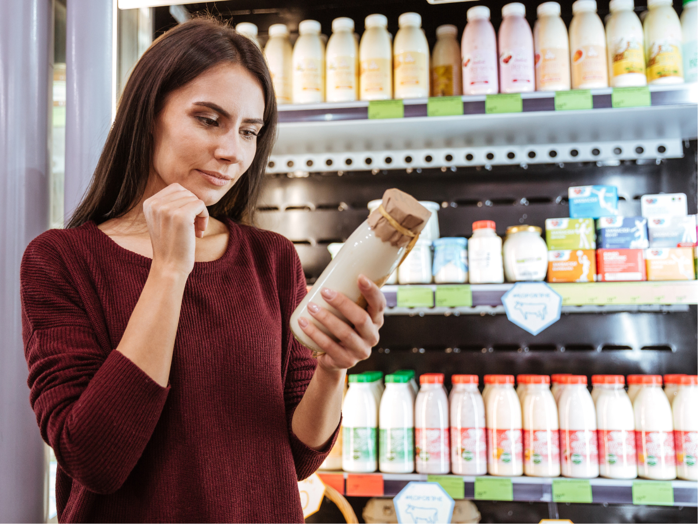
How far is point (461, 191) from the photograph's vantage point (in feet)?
6.18

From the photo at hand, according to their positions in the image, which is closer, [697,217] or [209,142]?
[209,142]

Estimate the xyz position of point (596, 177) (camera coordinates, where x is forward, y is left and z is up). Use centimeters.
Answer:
(182, -84, 29)

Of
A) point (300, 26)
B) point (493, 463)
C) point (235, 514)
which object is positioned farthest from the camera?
point (300, 26)

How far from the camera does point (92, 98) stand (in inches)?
52.1

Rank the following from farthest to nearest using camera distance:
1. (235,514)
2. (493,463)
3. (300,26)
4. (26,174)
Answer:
(300,26) > (493,463) > (26,174) > (235,514)

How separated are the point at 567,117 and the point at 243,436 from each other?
125 cm

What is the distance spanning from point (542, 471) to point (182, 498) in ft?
3.48

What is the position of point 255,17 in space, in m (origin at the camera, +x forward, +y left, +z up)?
(1.97, 0.35, 0.91)

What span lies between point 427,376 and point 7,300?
1.09m

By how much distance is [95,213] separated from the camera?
0.89m

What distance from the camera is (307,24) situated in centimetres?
170

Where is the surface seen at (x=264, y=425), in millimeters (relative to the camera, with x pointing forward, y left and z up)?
(821, 131, -253)

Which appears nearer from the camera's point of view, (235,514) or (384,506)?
(235,514)

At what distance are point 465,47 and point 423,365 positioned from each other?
3.44 ft

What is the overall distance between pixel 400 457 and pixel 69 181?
1.14m

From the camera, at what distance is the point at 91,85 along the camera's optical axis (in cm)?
133

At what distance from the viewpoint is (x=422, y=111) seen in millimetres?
1479

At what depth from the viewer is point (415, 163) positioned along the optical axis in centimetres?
188

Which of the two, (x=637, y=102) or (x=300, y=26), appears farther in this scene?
(x=300, y=26)

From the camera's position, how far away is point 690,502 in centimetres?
136

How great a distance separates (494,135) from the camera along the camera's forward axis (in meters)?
1.70

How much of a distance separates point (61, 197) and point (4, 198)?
36cm
